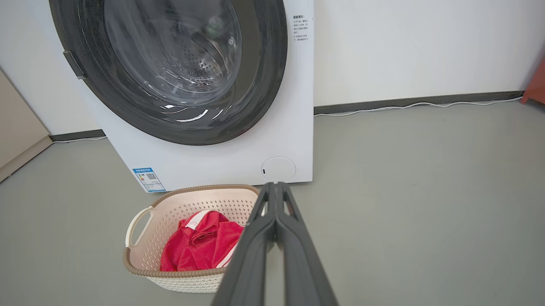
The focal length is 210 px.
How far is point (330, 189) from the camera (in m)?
0.720
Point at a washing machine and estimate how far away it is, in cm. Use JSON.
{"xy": [193, 67], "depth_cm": 53.7}
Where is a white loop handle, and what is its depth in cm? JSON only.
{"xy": [150, 208], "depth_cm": 55.4}
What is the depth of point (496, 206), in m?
0.560
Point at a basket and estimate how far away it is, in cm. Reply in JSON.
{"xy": [230, 199], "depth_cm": 61.3}
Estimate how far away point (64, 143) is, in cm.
137.5
